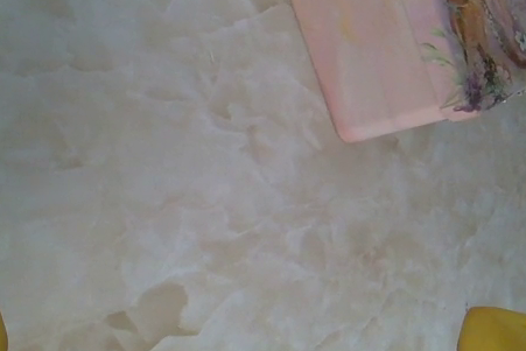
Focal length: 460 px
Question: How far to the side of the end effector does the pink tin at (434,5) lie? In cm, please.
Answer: Right by 10.3 cm.

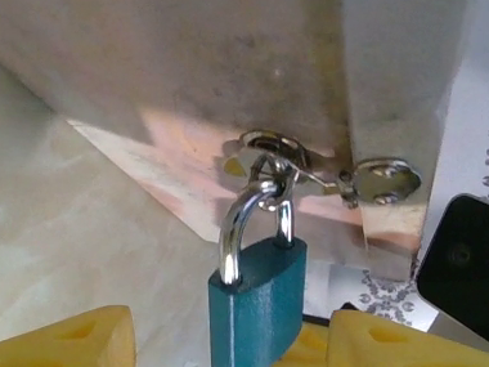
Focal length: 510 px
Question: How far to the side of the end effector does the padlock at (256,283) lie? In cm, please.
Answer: Right by 0.5 cm.

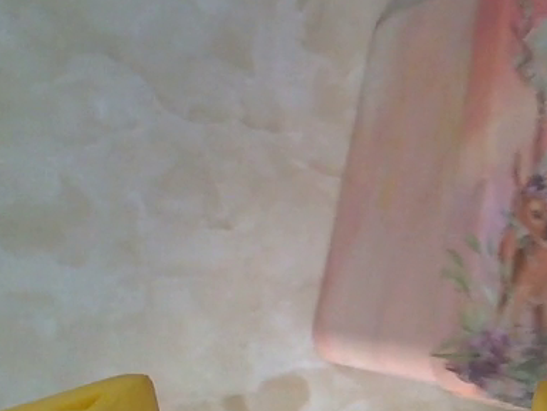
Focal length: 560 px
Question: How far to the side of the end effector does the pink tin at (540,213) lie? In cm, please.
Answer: Right by 7.3 cm.

